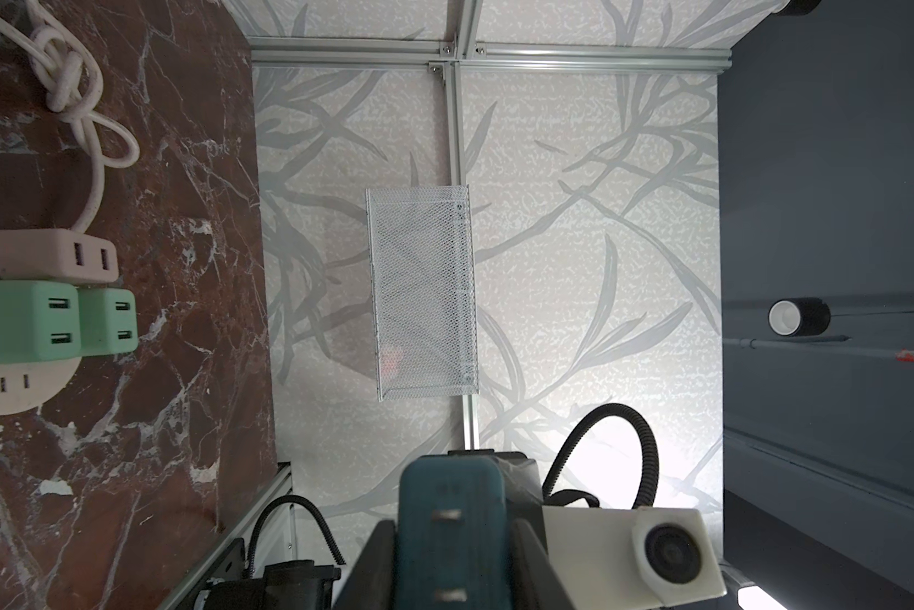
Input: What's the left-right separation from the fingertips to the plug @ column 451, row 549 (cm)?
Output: 0.1 centimeters left
